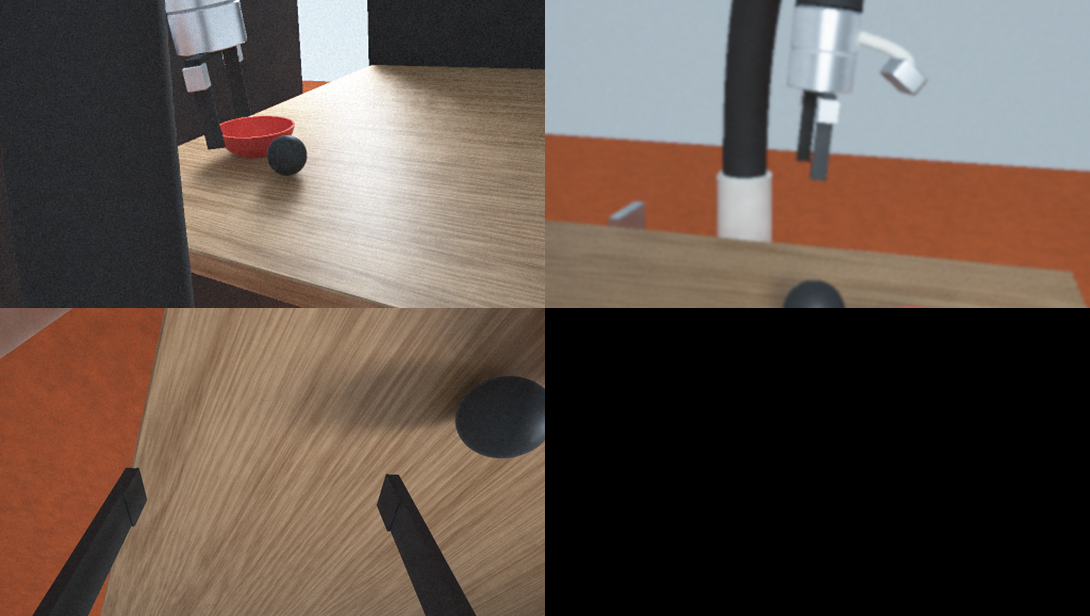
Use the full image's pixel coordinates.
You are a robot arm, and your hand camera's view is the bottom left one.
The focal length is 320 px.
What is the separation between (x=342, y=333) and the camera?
0.679 feet

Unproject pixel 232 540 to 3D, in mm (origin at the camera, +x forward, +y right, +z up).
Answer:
(348, -44, -86)

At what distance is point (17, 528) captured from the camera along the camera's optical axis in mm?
1639

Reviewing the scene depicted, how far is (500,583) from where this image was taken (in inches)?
17.53

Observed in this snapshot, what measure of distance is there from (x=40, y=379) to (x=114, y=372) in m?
0.26

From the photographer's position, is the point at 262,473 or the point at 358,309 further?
the point at 262,473

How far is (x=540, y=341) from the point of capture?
0.22m

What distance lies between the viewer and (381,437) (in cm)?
26.5

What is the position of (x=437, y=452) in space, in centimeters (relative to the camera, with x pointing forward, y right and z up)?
(27.9, 14.4, 0.9)

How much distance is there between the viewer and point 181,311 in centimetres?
19.3

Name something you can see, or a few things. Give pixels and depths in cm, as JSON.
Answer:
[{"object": "ball", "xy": [502, 417], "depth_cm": 20.0}]

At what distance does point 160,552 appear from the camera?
35.6 cm

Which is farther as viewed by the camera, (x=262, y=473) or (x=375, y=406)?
(x=262, y=473)

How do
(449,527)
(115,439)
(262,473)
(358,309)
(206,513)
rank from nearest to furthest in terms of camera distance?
(358,309) → (262,473) → (206,513) → (449,527) → (115,439)

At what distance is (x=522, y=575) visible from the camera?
0.43 m

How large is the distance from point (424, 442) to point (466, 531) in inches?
6.25

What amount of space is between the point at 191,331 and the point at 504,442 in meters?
0.21

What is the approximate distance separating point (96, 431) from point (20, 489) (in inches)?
21.37
